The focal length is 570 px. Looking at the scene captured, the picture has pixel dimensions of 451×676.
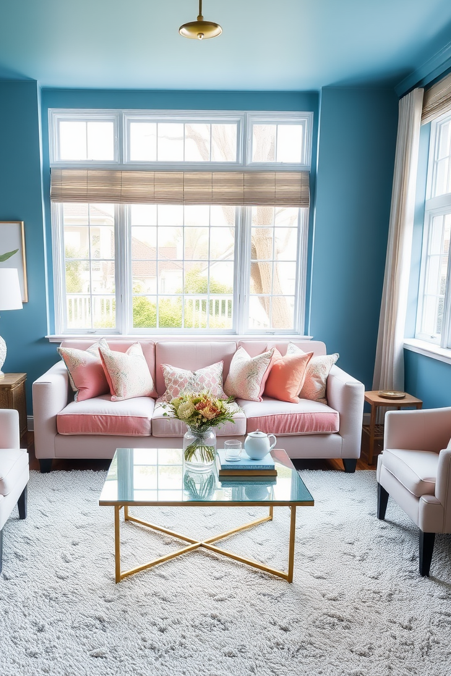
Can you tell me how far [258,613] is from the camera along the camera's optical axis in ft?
7.62

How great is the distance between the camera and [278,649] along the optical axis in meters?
2.10

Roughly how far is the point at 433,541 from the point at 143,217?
351 cm

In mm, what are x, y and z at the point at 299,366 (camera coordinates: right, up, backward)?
(535, -216, -4226)

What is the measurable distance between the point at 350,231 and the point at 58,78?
2.69 meters

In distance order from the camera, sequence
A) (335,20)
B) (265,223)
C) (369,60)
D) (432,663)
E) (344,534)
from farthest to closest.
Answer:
1. (265,223)
2. (369,60)
3. (335,20)
4. (344,534)
5. (432,663)

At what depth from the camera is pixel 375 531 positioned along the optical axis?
10.3 feet

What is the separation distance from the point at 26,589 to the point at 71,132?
153 inches

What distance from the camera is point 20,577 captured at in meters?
2.55

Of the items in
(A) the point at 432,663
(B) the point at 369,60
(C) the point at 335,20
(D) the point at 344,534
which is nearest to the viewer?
(A) the point at 432,663

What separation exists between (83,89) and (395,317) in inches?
127

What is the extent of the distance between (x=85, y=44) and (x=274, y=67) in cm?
141

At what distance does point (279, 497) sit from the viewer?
2.55 meters

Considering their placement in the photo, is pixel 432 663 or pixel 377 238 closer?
pixel 432 663

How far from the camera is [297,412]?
398 centimetres

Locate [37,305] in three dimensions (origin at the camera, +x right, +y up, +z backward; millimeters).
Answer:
(-1628, 277, -4915)

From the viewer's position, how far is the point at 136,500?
8.04 feet

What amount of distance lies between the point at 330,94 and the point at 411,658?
4.30 metres

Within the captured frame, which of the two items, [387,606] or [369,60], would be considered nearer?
[387,606]

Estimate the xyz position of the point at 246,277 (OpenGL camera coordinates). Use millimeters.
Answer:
(181, 524, -5134)

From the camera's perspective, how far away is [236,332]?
5.21m

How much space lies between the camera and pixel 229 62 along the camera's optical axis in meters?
4.36

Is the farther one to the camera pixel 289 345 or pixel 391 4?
pixel 289 345
